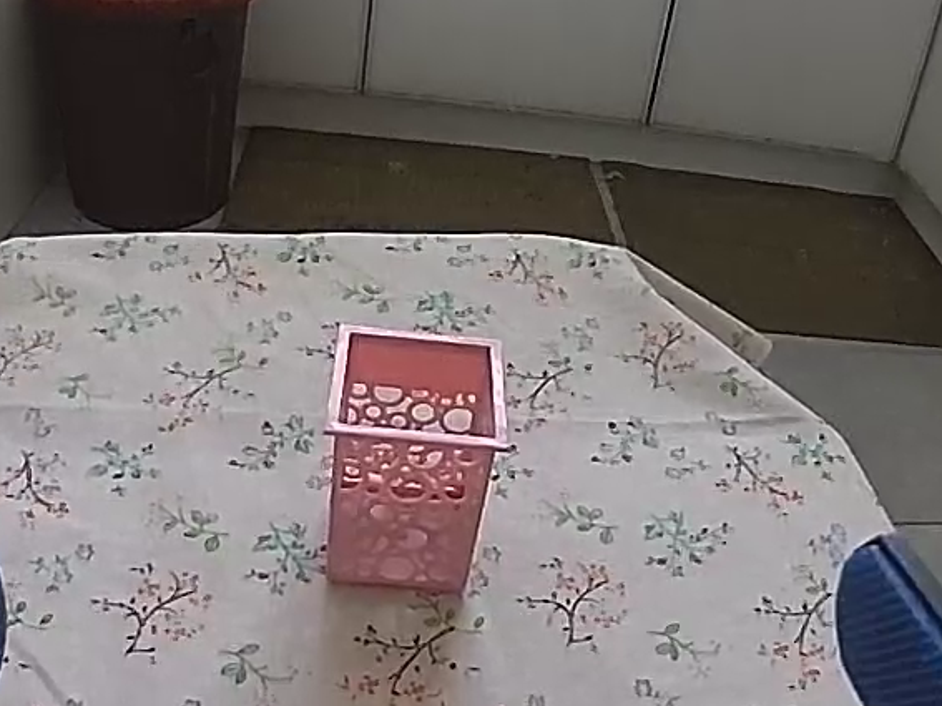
What is the maximum extent of the pink lattice holder? A rough figure will do. Say it as you would aloud.
=> one hundred twenty-one millimetres
Can I get the width of the pink lattice holder? A rough figure will do. Say it as you would aloud.
=> sixty-eight millimetres
How far is the floral cloth at [635, 705] away from the pink lattice holder at [386, 510]? A rough figure will do. Say it as you would aloud.
=> one hundred forty-five millimetres
Depth of the floral cloth from the viewer? A rough figure will do. Say it as you would aloud.
=> four hundred twenty-eight millimetres
